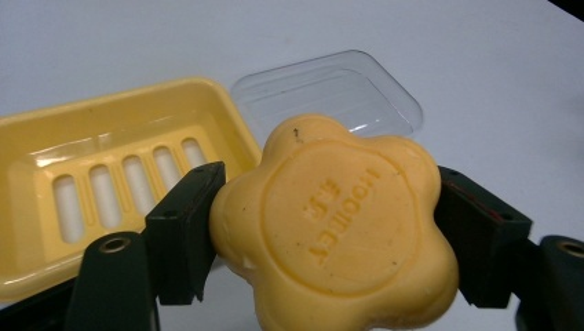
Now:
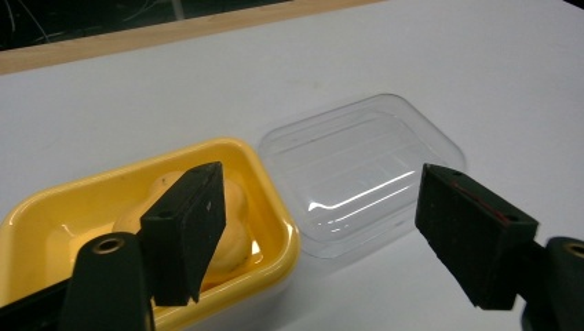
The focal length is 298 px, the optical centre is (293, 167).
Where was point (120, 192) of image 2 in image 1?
[88, 125]
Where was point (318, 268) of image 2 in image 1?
hidden
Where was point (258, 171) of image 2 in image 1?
[231, 110]
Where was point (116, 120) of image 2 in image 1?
[77, 59]
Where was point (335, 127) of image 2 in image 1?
[305, 80]
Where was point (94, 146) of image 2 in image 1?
[53, 84]
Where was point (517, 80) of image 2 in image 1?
[472, 50]
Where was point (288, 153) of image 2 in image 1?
[259, 102]
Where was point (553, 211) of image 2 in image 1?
[491, 162]
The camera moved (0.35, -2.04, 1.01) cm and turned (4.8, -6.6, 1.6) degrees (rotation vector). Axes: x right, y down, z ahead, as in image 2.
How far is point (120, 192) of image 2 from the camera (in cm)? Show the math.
Match in image 1: (88, 125)
Lens distortion: small
Without the rotation = (88, 125) rotated by (-4.8, 6.6, -1.6) degrees = (136, 157)
Disparity in y = 157 − 192 = -35 px
Pixels from centre = 157 − 167 = -10 px
Depth = (focal length × move down − pixels from centre × move ahead) ÷ disparity = (298 × (-2.04) − (-10) × 1.01) ÷ (-35) = (-607.92 − (-10.1)) ÷ (-35) = -597.82 ÷ (-35) = 17.1 cm
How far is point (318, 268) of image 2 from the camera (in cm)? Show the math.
Match in image 1: hidden, so can't triangulate
Depth by eye ≈ 17.3 cm
